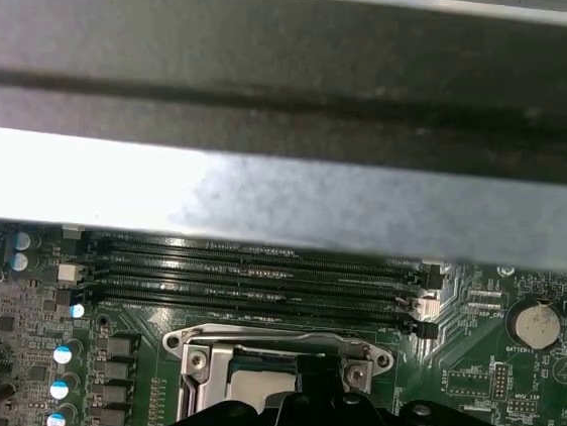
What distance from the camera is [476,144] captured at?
30mm

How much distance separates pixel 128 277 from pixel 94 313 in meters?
0.02

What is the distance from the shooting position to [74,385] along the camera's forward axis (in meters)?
0.17

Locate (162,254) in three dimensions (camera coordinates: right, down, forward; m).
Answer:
(-0.053, 0.018, 0.177)

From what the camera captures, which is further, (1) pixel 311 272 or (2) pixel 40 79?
(1) pixel 311 272

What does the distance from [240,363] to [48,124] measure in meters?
0.16

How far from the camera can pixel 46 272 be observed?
0.586 ft

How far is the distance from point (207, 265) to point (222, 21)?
0.16 m

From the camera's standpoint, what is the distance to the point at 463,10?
1.14 inches

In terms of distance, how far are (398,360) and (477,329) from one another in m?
0.04

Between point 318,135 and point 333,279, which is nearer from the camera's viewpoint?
point 318,135

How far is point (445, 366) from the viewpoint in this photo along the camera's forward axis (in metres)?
0.18

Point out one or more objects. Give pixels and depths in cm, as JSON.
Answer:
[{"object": "cpu cover", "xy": [275, 337], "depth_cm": 17.5}, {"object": "round coin battery", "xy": [532, 324], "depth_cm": 17.1}]

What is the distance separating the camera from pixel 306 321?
17.6 centimetres

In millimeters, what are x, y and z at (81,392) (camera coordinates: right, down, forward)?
(-90, 80, 177)

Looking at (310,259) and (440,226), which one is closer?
(440,226)

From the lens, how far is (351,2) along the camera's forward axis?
2.9cm

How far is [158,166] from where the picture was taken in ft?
0.10
